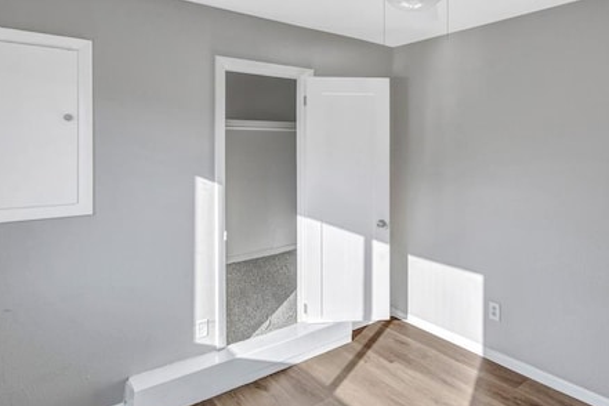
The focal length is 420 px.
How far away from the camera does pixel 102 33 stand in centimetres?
233

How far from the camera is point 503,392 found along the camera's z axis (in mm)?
2548

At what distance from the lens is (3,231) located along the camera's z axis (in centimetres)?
217

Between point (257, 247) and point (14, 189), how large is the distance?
323 centimetres

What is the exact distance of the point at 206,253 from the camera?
2.75m

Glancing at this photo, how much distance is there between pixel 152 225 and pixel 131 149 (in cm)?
45

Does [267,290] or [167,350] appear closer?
[167,350]

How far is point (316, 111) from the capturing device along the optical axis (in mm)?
3065

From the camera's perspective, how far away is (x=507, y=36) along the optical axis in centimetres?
266

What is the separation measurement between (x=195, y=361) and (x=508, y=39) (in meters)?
2.93

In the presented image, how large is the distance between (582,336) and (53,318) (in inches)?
117

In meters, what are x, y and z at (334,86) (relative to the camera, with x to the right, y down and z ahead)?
(0.24, -0.88, 3.05)

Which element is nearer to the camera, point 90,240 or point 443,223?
point 90,240

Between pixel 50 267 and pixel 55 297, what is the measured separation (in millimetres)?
162

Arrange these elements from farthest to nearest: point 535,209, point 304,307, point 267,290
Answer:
point 267,290, point 304,307, point 535,209

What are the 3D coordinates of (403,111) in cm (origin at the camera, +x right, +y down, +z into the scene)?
(87, -80, 348)

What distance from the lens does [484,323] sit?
117 inches

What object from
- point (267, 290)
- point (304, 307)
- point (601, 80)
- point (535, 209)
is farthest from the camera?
point (267, 290)

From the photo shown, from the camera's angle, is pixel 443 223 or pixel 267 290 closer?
pixel 443 223

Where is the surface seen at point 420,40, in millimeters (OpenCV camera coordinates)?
(965, -1344, 3290)

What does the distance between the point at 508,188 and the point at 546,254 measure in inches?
19.4

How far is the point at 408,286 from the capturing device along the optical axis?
3608 millimetres

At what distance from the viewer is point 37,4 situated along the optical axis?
85.3 inches
